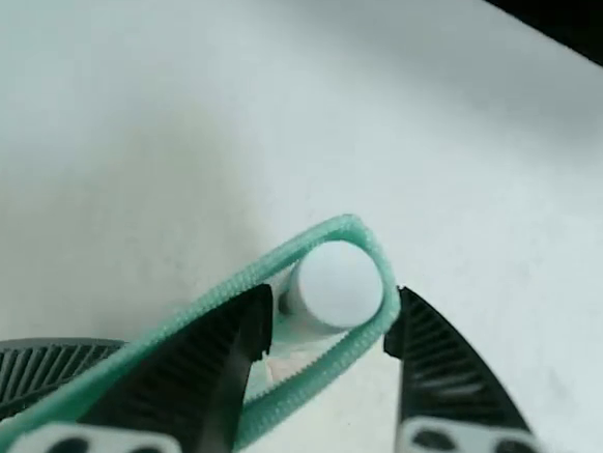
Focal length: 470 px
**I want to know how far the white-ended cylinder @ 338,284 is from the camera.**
Around 12.1 cm.

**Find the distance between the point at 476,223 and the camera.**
Around 33.0 cm.

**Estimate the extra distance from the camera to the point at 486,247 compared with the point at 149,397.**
Around 23.6 cm.

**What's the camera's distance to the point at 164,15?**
Around 35.9 cm.

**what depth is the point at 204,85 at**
Around 34.7 cm.

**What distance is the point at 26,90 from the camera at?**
Around 33.6 cm.

